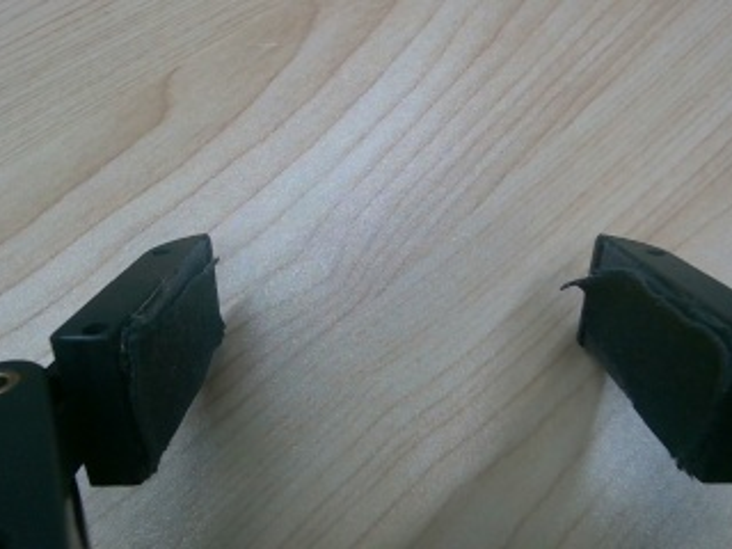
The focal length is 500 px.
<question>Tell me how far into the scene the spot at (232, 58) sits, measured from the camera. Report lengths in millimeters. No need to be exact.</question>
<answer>I'd estimate 142 mm.</answer>
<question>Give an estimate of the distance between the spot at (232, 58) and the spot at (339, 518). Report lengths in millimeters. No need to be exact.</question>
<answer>roughly 123 mm</answer>
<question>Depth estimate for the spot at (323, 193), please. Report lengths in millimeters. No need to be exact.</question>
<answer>The depth is 122 mm.</answer>
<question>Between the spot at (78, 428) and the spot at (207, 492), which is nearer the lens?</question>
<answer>The spot at (78, 428) is closer to the camera.</answer>
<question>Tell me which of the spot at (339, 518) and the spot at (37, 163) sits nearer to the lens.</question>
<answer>The nearer one is the spot at (339, 518).</answer>
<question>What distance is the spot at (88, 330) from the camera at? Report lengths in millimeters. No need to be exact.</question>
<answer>The depth is 66 mm.</answer>
